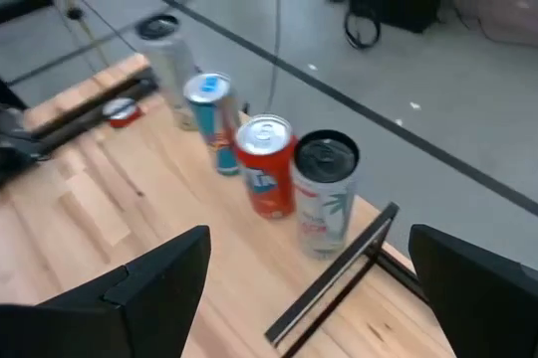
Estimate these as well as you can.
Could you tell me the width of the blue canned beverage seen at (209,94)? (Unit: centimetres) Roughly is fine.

5 centimetres.

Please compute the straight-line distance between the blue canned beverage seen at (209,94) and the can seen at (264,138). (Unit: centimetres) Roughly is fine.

8 centimetres.

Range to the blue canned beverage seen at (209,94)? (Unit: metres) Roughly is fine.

0.34 metres.

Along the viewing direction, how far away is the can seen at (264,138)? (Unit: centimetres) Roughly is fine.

32 centimetres.

